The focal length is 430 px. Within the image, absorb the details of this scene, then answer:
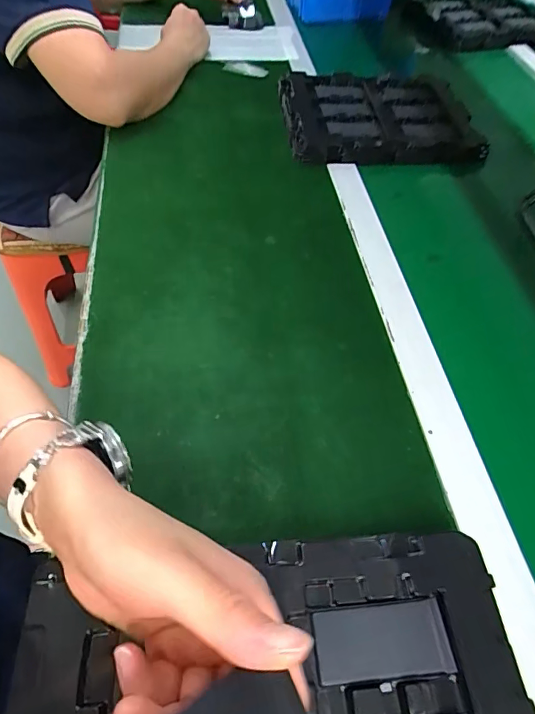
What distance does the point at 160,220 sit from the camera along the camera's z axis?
0.515 metres

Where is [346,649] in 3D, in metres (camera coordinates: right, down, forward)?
(0.045, 0.165, 0.244)

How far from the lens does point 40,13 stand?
0.507 meters

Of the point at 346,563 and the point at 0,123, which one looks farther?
the point at 0,123

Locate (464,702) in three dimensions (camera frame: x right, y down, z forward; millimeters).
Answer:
(106, 187, 233)

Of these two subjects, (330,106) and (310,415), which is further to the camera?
(330,106)

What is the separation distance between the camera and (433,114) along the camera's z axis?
25.24 inches

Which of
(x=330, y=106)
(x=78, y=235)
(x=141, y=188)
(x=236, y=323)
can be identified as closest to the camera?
(x=236, y=323)

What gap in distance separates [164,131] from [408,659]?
0.637m

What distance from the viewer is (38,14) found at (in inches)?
20.06

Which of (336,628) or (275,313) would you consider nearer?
(336,628)

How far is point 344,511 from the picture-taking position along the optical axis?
1.101 feet

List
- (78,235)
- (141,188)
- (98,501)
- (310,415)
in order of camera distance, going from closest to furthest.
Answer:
(98,501)
(310,415)
(141,188)
(78,235)

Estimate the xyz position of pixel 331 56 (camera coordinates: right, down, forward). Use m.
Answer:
(0.138, -0.652, 0.936)

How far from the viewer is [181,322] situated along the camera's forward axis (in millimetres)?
418

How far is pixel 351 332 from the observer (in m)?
0.423

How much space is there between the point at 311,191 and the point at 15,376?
1.310 feet

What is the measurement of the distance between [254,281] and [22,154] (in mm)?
508

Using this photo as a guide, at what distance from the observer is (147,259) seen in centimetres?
46.9

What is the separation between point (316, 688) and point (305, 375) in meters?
0.233

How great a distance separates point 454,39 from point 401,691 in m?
0.995

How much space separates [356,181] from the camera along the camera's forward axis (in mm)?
582

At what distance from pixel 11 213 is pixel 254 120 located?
0.466 meters
